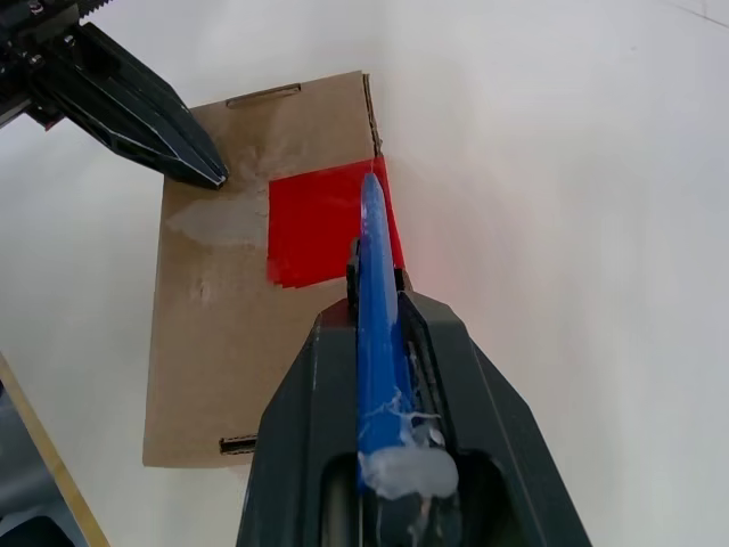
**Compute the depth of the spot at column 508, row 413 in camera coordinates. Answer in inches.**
About 2.5 inches.

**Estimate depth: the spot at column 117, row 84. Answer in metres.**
About 0.161 metres.

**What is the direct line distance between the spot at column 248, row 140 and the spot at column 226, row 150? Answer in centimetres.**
About 1.0 centimetres.

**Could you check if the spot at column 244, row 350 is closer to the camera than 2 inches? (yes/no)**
No.

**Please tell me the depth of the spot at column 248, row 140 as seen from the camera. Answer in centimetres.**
About 17.9 centimetres.

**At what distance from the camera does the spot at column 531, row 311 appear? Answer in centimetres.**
About 19.5 centimetres.

